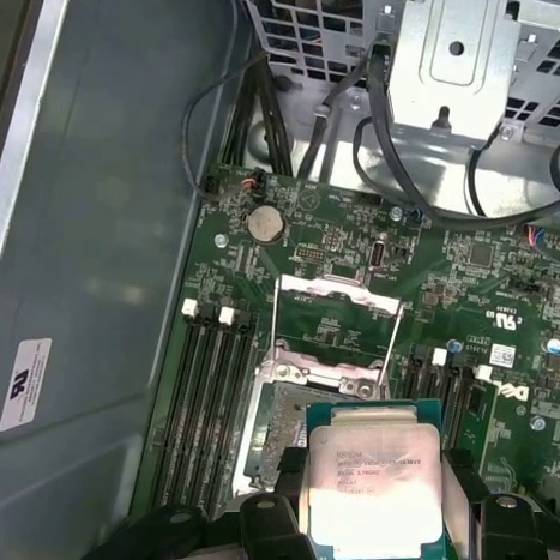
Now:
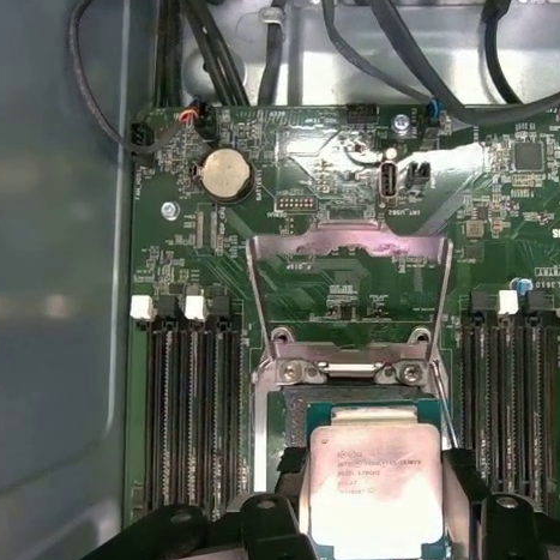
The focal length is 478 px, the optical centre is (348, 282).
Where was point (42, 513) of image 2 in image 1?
[105, 432]
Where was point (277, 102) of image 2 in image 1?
[312, 174]
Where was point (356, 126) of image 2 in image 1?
[364, 208]
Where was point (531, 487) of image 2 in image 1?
hidden
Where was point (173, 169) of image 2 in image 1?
[228, 211]
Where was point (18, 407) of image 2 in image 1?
[109, 362]
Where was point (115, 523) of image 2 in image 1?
[138, 451]
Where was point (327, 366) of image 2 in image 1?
[309, 373]
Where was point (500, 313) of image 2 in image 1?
[433, 363]
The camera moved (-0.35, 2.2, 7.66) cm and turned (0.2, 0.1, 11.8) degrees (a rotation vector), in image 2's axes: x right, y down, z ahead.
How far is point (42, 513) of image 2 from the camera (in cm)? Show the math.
Same point in image 1: (105, 432)
Lens distortion: small
Corrected for the turn = (105, 432) rotated by (-0.2, -0.1, -11.8) degrees = (140, 481)
Parallax in x = 140 - 42 = 98 px
Pixels from centre = 140 - 348 = -208 px
Depth = (focal length × move right - pixels from centre × move ahead) / parallax = (478 × (-0.35) - (-208) × 7.66) / 98 = (-167.3 - (-1593.28)) / 98 = 1425.98 / 98 = 14.6 cm
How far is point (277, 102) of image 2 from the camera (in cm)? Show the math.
Same point in image 1: (312, 174)
Lens distortion: small
Corrected for the turn = (312, 174) rotated by (-0.2, -0.1, -11.8) degrees = (290, 185)
Parallax in y = 185 - 102 = 83 px
Pixels from centre = 185 - 282 = -97 px
Depth = (focal length × move down - pixels from centre × move ahead) / parallax = (478 × 2.2 - (-97) × 7.66) / 83 = (1051.6 - (-743.02)) / 83 = 1794.62 / 83 = 21.6 cm
